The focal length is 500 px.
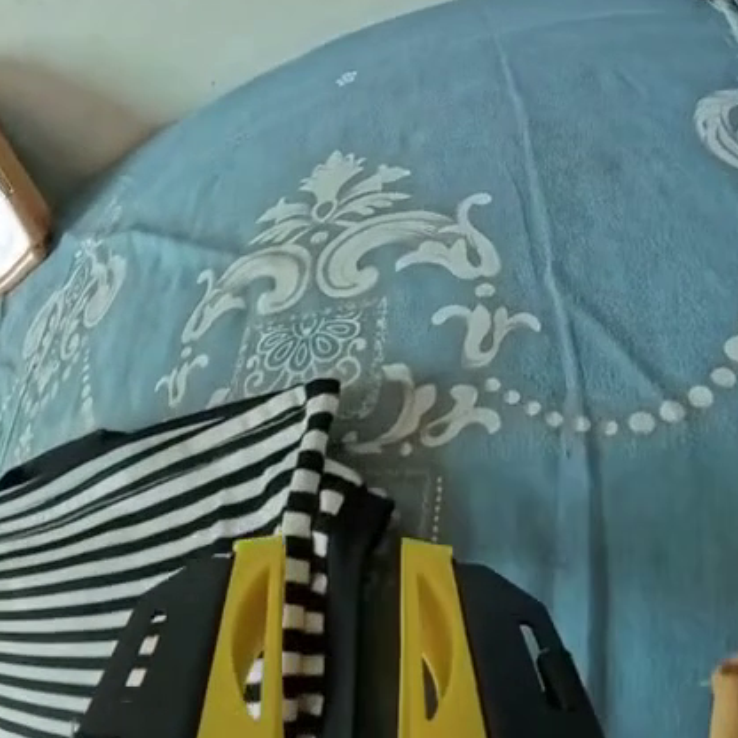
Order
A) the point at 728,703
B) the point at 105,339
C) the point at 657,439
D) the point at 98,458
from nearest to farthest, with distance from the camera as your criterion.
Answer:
the point at 728,703, the point at 657,439, the point at 98,458, the point at 105,339

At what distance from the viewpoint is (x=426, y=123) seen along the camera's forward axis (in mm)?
432

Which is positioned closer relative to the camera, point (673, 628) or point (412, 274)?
point (673, 628)

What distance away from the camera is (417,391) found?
28.9 cm

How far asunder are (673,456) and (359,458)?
0.165 metres

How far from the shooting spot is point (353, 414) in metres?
0.302

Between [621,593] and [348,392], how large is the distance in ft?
0.635

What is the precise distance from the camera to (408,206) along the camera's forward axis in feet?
1.249

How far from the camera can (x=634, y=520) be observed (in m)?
0.197

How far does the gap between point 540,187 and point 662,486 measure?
0.720ft

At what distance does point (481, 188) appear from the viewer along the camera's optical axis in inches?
14.05

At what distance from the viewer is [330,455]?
11.49 inches

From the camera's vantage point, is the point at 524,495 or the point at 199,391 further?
the point at 199,391

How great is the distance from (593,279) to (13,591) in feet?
1.839

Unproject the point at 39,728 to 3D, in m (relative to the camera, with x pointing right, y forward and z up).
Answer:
(-0.291, 0.291, -0.279)

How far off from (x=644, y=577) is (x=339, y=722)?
15.3 centimetres

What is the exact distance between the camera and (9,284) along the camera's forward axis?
89.8cm

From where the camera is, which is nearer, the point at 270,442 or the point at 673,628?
the point at 673,628

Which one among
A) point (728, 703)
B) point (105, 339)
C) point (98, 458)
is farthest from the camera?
point (105, 339)

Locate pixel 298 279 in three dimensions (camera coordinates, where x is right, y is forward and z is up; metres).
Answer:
(-0.053, 0.397, 0.071)

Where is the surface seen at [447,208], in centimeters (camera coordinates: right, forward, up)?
(5.5, 36.1, 11.6)

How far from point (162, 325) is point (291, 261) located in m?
0.154

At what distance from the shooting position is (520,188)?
340mm
